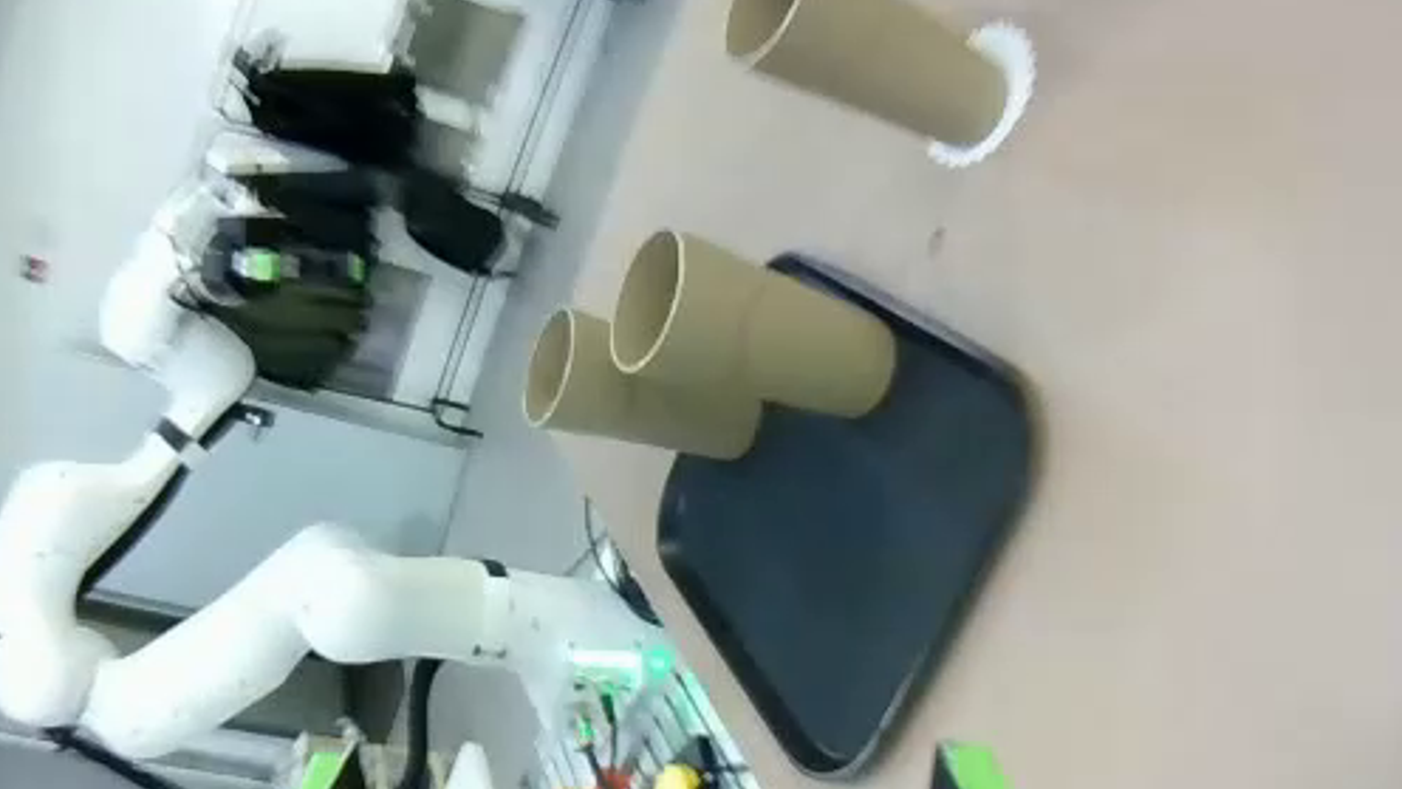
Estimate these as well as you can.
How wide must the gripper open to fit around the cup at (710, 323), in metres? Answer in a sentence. The real-world width of the cup at (710, 323) is close to 0.070 metres.
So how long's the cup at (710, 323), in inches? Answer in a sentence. The estimate for the length of the cup at (710, 323) is 6.7 inches.
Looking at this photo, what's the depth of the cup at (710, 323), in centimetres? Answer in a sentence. The z-distance from the camera to the cup at (710, 323) is 54.1 centimetres.
